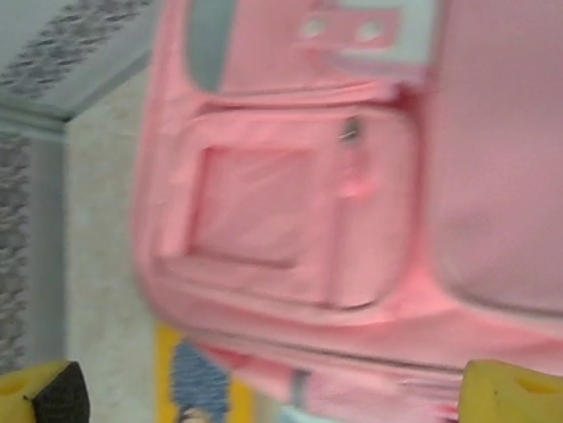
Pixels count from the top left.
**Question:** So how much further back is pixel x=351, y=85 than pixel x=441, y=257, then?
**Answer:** 44 mm

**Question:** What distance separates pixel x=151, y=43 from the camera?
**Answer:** 625 mm

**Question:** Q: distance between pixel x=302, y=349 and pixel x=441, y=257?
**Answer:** 87 mm

